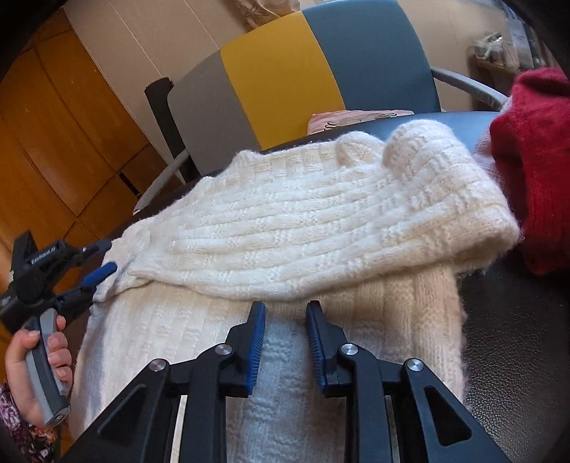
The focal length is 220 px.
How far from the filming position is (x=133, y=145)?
1.09 meters

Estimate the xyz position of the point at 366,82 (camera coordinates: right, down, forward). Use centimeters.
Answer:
(28.3, -57.0, 55.3)

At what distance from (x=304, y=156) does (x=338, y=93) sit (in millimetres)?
626

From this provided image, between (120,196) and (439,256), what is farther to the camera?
(120,196)

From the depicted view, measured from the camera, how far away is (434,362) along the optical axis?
0.06 m

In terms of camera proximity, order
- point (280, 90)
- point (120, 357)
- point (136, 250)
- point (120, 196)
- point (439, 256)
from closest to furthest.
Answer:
point (439, 256)
point (120, 357)
point (136, 250)
point (280, 90)
point (120, 196)

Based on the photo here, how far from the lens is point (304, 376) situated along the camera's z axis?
89mm

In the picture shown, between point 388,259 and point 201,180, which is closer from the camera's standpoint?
point 388,259

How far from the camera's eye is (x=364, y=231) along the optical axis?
12.1 cm

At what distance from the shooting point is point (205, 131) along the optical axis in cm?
83.6

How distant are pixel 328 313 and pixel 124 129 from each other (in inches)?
63.90

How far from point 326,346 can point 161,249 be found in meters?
0.21

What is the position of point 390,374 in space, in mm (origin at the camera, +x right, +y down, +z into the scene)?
(38, 45, 63)

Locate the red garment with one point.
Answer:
(531, 160)

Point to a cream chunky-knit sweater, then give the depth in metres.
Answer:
(285,228), 0.152 metres

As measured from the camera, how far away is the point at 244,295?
0.13 metres

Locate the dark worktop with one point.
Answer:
(517,321)

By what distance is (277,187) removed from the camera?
0.19m

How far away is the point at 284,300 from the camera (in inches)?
4.70

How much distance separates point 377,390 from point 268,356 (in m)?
0.06
